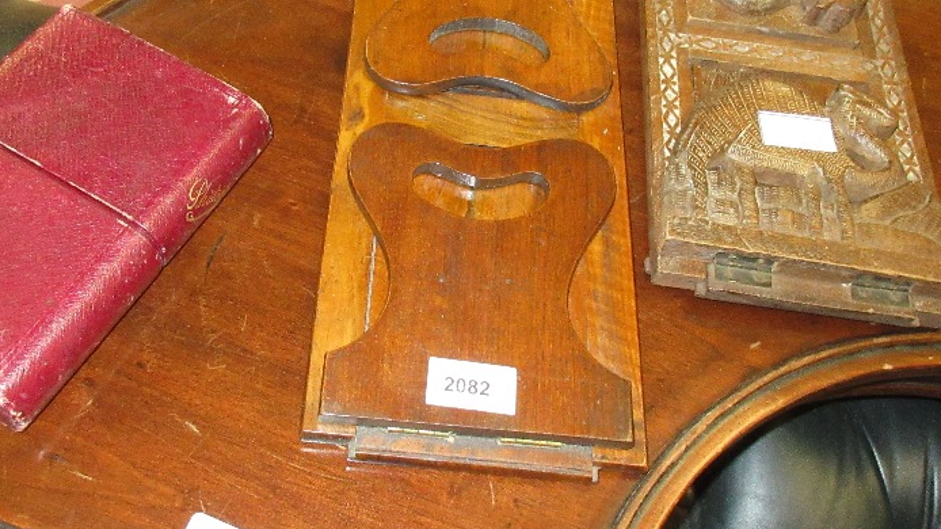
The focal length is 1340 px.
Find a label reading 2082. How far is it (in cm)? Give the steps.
Pixel: (471, 385)
Endpoints: (425, 379), (517, 392)
Span in pixels = √((517 − 425)² + (392 − 379)²) = 93 px
Physical span ≈ 4.1 cm
Distance from the camera = focal length × physical span / span in pixels = 1340 × 4.1 / 93 = 59.1 cm
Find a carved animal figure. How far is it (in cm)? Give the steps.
Pixel: (788, 167)
Endpoints: (679, 134), (896, 164)
Span in pixels = √((896 − 679)² + (164 − 134)²) = 219 px
Physical span ≈ 11.3 cm
Distance from the camera = focal length × physical span / span in pixels = 1340 × 11.3 / 219 = 69.1 cm
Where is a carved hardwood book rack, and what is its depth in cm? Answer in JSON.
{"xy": [479, 198], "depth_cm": 68.0}
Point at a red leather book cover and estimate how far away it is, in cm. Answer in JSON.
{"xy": [35, 208], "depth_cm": 60.9}
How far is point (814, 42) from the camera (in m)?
0.763
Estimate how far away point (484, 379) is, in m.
0.597
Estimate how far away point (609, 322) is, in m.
0.639
